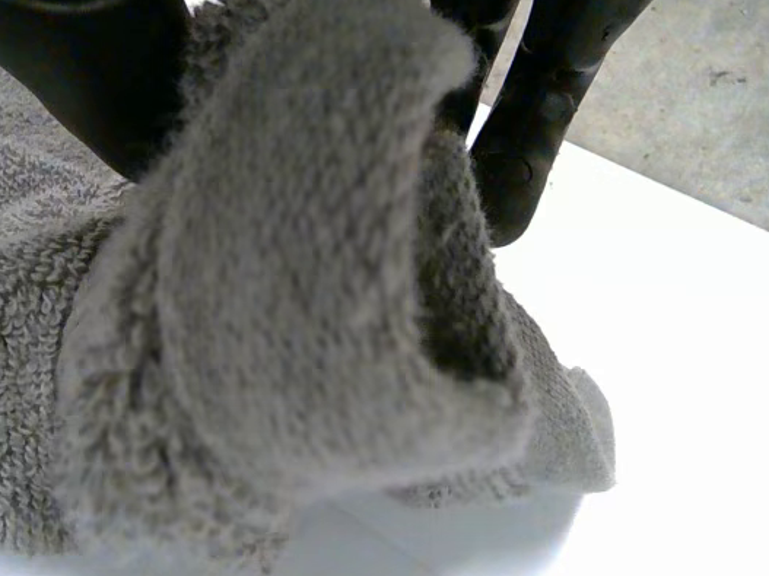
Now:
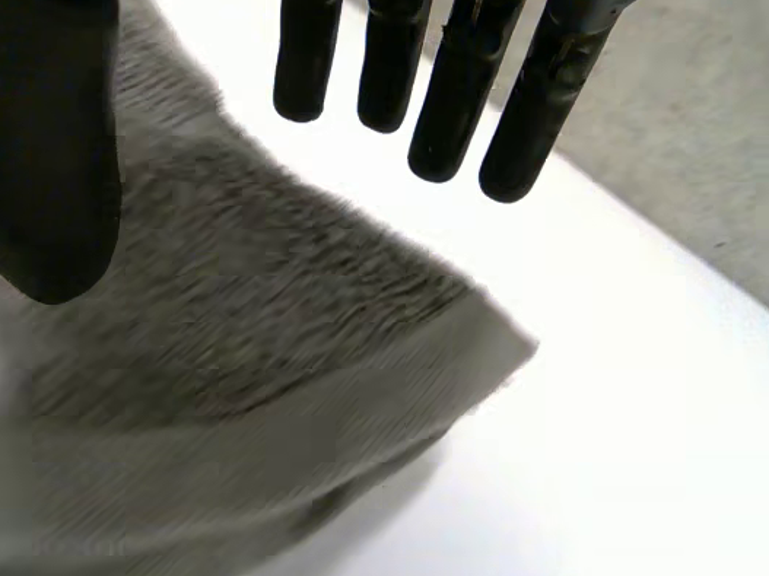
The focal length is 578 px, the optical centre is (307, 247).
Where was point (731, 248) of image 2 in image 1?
[656, 156]
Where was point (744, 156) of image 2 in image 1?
[648, 76]
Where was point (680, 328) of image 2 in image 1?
[630, 223]
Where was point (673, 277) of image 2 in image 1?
[615, 188]
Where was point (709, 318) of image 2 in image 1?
[652, 213]
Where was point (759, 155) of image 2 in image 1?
[659, 72]
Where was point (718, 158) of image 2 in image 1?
[627, 82]
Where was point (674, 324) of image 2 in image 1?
[625, 221]
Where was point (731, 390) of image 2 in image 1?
[680, 260]
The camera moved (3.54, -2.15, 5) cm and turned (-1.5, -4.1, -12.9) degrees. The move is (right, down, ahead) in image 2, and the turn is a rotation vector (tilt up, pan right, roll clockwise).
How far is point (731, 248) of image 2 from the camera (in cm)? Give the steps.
In image 1: (656, 156)
Lens distortion: small
Without the rotation = (656, 156) rotated by (1.5, 4.1, 12.9) degrees = (730, 225)
Disparity in y = 225 − 248 = -23 px
Pixels from centre = 225 − 247 = -22 px
Depth = (focal length × move down − pixels from centre × move ahead) ÷ disparity = (578 × (-2.15) − (-22) × 5) ÷ (-23) = (-1242.7 − (-110)) ÷ (-23) = -1132.7 ÷ (-23) = 49.2 cm
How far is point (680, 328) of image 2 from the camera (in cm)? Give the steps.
In image 1: (630, 223)
Lens distortion: small
Without the rotation = (630, 223) rotated by (1.5, 4.1, 12.9) degrees = (685, 287)
Disparity in y = 287 − 328 = -41 px
Pixels from centre = 287 − 247 = 40 px
Depth = (focal length × move down − pixels from centre × move ahead) ÷ disparity = (578 × (-2.15) − 40 × 5) ÷ (-41) = (-1242.7 − 200) ÷ (-41) = -1442.7 ÷ (-41) = 35.2 cm
